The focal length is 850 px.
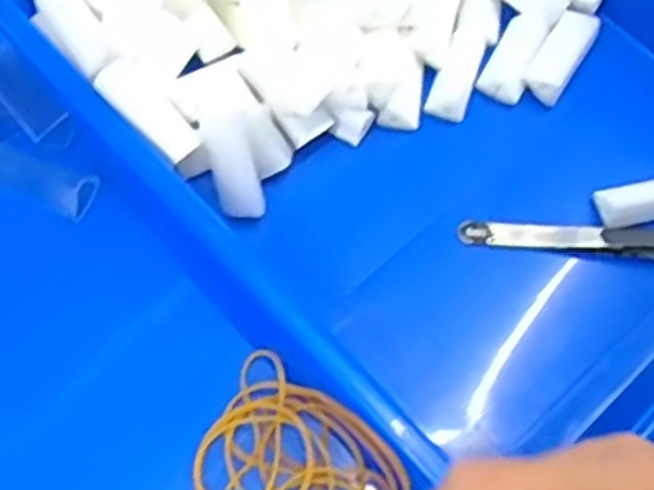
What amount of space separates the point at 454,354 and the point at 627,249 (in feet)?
0.28

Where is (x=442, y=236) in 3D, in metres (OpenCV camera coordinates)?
(0.049, -0.003, 0.362)

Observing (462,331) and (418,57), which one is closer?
(462,331)

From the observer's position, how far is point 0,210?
352 millimetres

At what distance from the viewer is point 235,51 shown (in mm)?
363

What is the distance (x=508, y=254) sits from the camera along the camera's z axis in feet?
1.16

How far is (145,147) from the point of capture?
0.34 metres

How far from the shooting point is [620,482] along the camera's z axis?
0.19m

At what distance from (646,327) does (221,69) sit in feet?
0.68

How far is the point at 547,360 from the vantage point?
339 mm

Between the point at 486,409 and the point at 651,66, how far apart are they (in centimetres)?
19.2

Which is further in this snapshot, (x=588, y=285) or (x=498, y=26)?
(x=498, y=26)

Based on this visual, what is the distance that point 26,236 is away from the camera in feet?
1.15

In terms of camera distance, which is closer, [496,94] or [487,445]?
[487,445]

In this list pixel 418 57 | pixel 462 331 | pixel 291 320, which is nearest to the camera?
pixel 291 320

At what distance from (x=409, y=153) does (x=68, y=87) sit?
0.15 metres

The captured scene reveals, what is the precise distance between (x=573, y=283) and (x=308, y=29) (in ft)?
0.50

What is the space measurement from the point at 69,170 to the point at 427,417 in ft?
0.58

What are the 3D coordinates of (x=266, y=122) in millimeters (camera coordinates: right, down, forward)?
(-25, -52, 359)

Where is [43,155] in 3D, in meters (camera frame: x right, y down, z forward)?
(-0.118, -0.037, 0.357)

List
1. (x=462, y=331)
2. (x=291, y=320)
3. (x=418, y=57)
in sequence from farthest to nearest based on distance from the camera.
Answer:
(x=418, y=57) > (x=462, y=331) > (x=291, y=320)

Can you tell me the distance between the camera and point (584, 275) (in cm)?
35.2

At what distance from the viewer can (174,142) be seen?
1.144 ft
